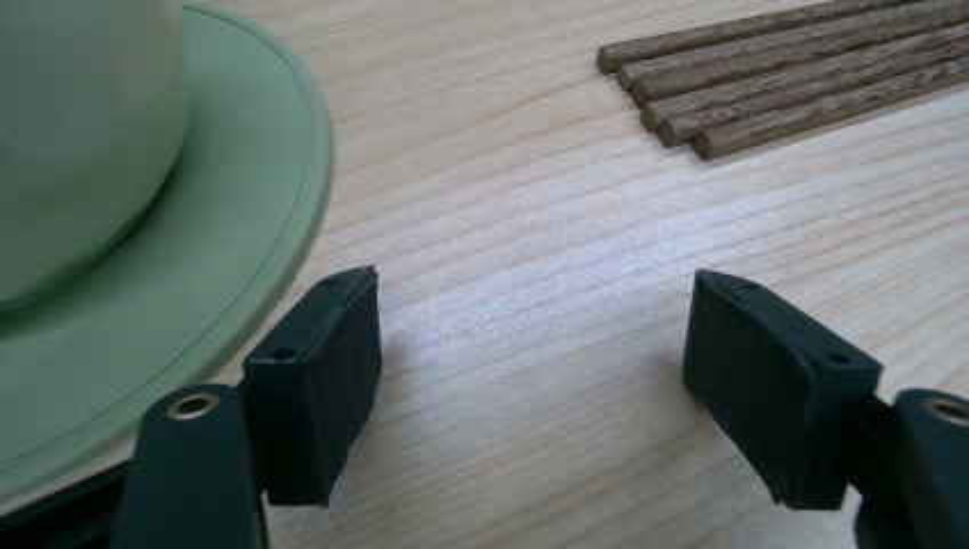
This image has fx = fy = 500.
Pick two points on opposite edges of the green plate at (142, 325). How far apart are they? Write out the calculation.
Actual size ≈ 12.2 cm
Opposite edges: (31, 488), (291, 55)
Size in pixels = √((291 − 31)² + (488 − 55)²) = 505 px
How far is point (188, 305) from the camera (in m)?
0.107
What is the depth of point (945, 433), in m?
0.054
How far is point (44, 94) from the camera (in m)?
0.070
